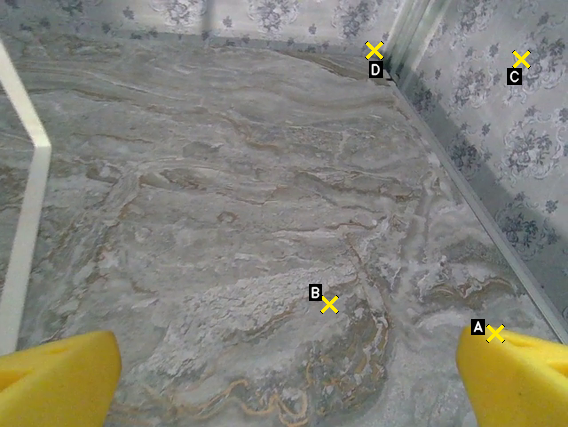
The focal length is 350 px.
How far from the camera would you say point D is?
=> Relative to the camera, point D sits at a depth of 51.7 cm.
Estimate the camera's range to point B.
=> From the viewpoint of this photo, point B is 24.1 cm away.
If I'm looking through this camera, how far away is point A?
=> Relative to the camera, point A sits at a depth of 8.2 cm.
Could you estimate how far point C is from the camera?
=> The z-distance from the camera to point C is 35.5 cm.
